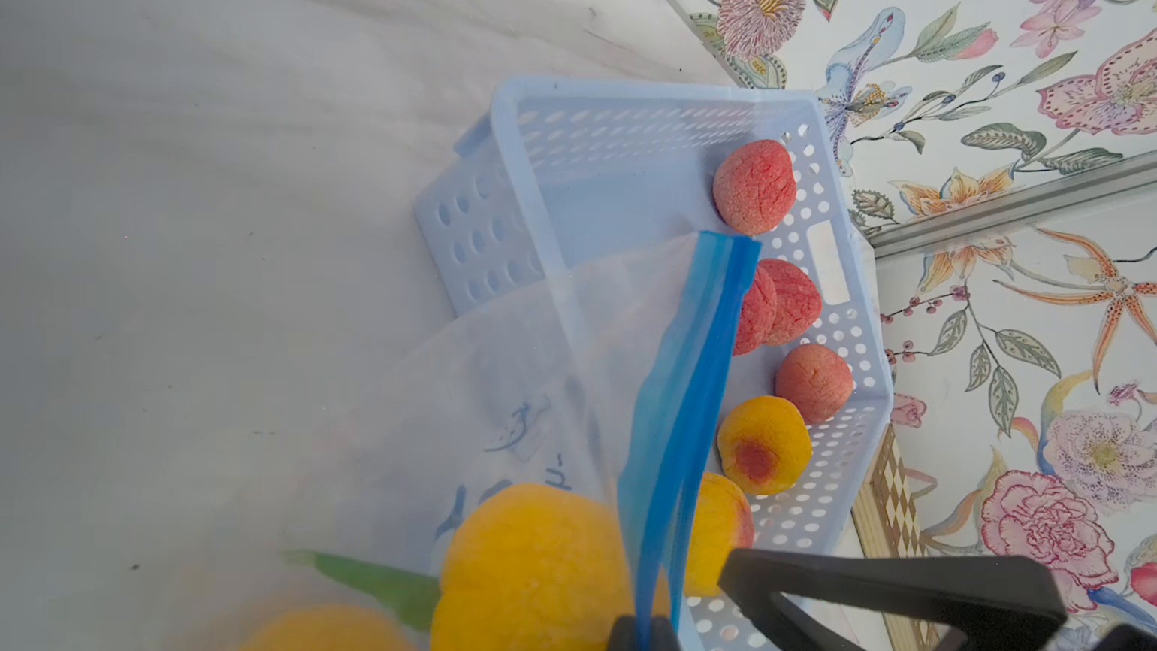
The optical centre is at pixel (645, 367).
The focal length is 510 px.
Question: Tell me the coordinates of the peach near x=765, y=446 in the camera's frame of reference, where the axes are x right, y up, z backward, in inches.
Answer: (3.2, -2.0, -12.9)

